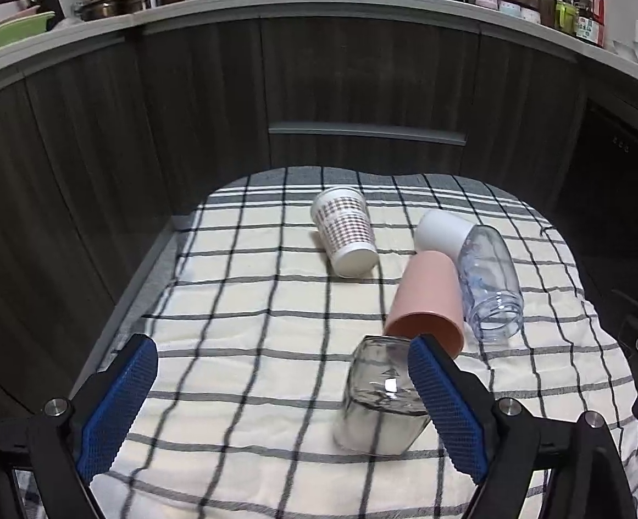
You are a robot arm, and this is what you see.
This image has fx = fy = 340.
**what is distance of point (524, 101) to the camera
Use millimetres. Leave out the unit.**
798

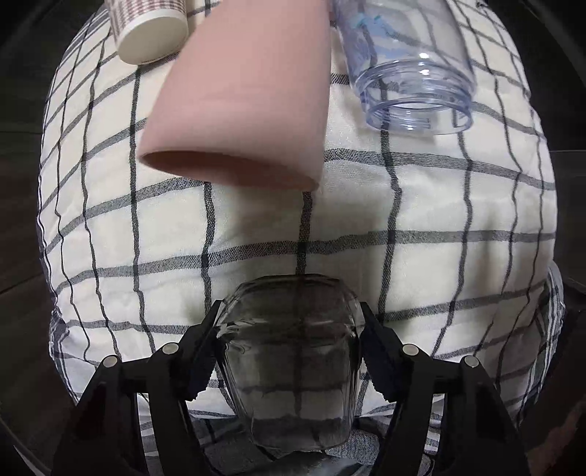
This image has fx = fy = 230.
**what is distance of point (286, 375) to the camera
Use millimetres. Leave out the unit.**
78

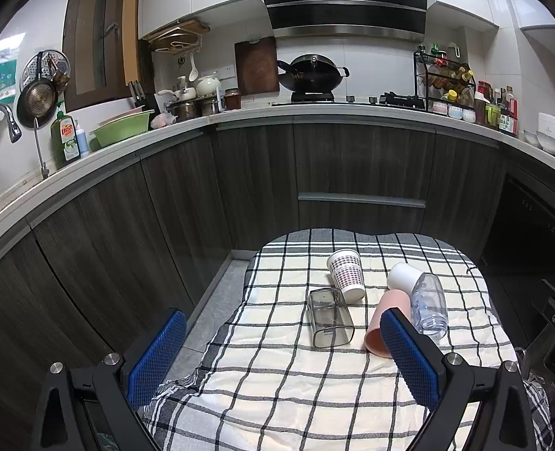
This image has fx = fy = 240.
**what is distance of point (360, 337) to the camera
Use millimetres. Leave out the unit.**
357

